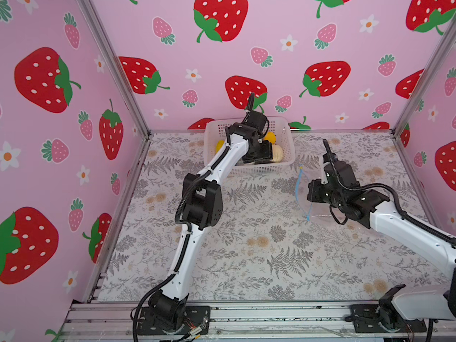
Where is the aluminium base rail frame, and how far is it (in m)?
(91, 329), 0.744 m
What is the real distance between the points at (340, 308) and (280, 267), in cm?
20.8
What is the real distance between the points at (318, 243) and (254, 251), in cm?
22.1
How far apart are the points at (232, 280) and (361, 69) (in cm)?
90.9
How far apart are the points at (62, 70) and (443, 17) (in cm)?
120.5
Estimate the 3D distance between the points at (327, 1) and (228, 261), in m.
0.901
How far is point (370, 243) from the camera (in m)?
0.904
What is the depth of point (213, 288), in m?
0.816
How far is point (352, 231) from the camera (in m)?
0.933
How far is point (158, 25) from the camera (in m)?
0.906
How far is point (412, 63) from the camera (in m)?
1.022
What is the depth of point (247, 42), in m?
0.956
